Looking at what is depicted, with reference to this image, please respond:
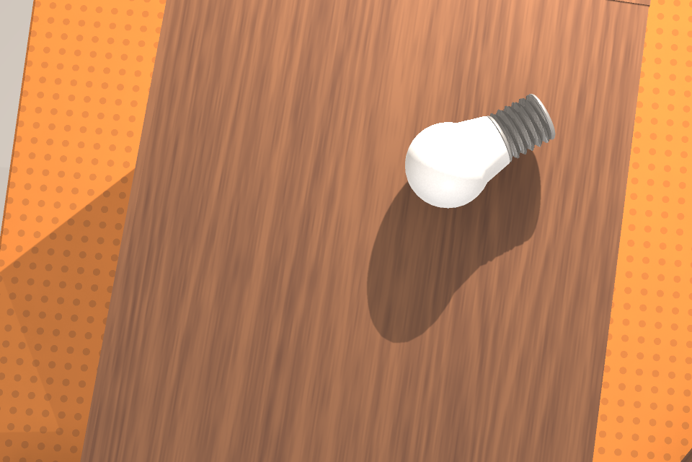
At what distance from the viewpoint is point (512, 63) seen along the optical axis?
0.811 m

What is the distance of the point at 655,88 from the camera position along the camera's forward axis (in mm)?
1132

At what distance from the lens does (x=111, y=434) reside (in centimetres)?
77.4

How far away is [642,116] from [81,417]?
44.3cm

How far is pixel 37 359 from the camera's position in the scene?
1.095 m

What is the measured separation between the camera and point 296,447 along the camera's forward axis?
0.773 m

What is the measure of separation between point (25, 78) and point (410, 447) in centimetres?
49.3

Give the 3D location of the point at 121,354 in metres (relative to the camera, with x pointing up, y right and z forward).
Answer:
(-0.060, -0.110, 0.782)

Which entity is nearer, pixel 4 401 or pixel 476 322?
pixel 476 322

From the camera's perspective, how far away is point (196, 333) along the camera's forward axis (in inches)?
30.86

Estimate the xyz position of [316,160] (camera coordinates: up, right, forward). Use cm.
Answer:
(3.5, -1.5, 80.1)

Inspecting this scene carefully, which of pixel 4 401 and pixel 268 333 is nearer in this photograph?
pixel 268 333

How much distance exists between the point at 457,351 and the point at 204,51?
19.8 centimetres

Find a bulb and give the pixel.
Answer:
(473, 151)

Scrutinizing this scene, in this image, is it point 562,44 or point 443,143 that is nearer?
point 443,143

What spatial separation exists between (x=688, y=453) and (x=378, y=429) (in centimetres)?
37.3

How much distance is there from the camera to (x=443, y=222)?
0.795m

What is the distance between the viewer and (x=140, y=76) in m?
1.134
